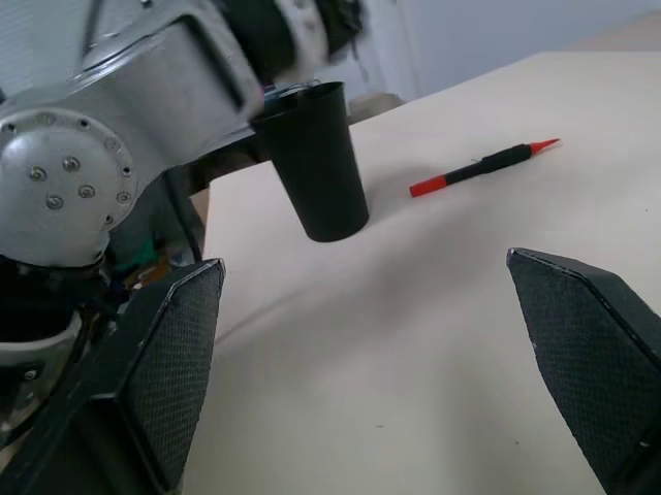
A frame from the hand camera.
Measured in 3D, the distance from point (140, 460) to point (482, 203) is 31.0 cm.
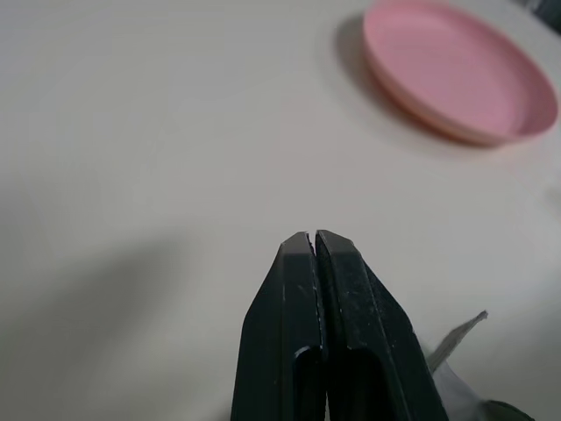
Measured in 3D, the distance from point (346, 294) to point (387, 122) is 24.0 cm.
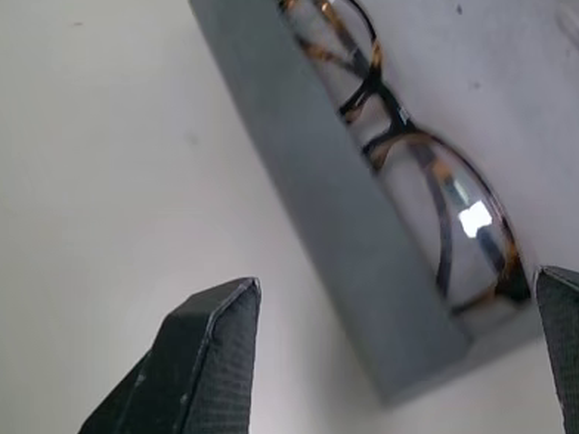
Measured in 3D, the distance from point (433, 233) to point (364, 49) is 7.3 cm.
